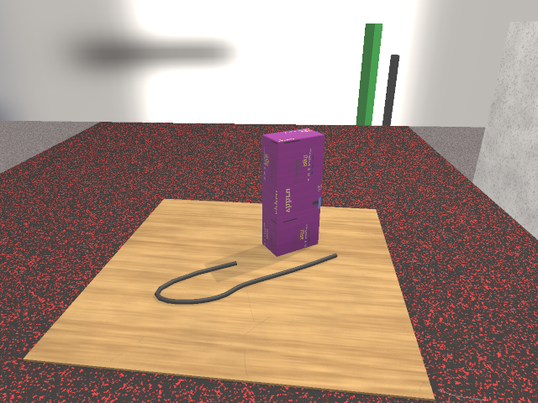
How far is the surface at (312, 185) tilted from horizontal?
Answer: 90°.
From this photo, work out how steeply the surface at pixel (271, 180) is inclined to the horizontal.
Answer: 90°.
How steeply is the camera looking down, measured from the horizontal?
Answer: 25°.
